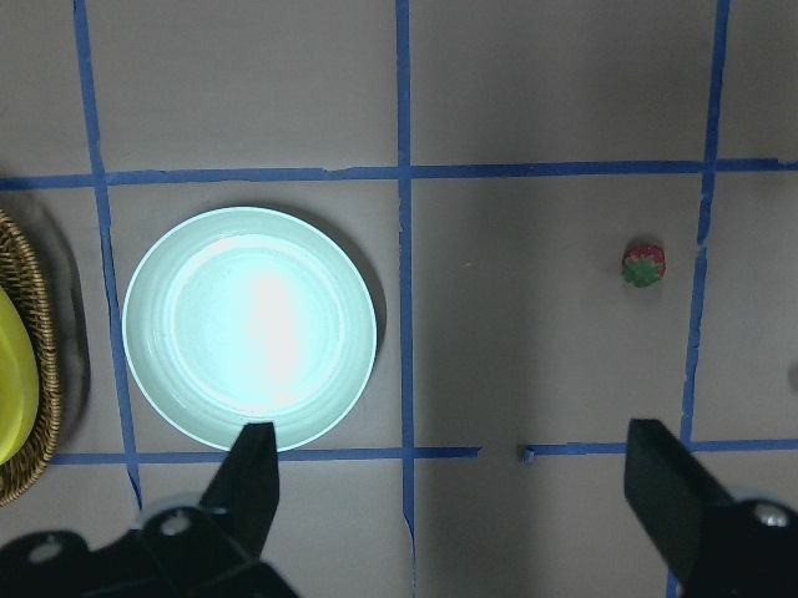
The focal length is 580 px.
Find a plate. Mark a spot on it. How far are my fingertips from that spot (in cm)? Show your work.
Where the fingertips would meet: pixel (450, 438), depth ≈ 15.9 cm
Plate: pixel (251, 323), depth ≈ 47.0 cm
Forward = object depth − fingertip depth = 47.0 − 15.9 = 31.1 cm
Right of the fingertips ≈ -13.9 cm
Down from the fingertips ≈ -1.7 cm
Straight-line distance = √(forward² + right² + down²) = √(31.1² + (-13.9)² + (-1.7)²) = 34.1 cm
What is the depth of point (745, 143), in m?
0.453
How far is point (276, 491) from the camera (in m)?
0.144
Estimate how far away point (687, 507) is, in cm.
11.3
